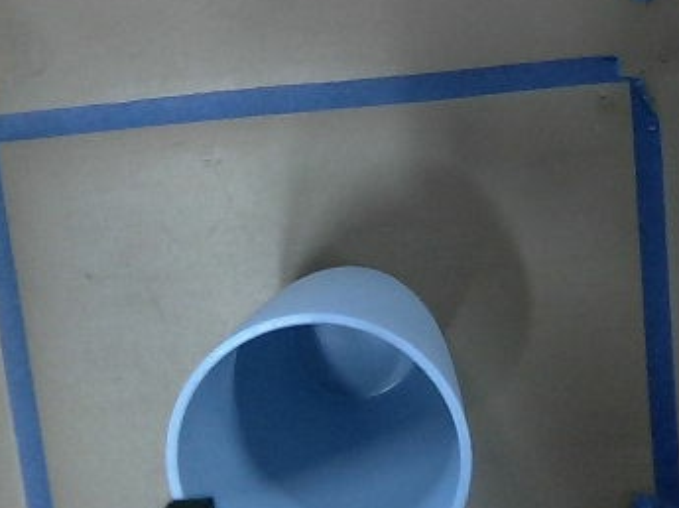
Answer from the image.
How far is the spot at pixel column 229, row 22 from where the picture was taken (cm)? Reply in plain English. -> Looking through the camera, the spot at pixel column 229, row 22 is about 32.1 cm away.
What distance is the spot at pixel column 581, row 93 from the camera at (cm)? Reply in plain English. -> The estimated depth of the spot at pixel column 581, row 93 from the camera is 31.3 cm.
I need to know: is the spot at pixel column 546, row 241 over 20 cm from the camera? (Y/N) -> Y.
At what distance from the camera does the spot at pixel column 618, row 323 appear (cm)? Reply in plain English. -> The spot at pixel column 618, row 323 is at a depth of 33.2 cm.
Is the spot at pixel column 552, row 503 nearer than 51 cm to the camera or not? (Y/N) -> Y.
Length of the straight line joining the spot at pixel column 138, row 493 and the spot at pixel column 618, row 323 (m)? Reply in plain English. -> Measured point to point, the spot at pixel column 138, row 493 and the spot at pixel column 618, row 323 are 0.194 m apart.
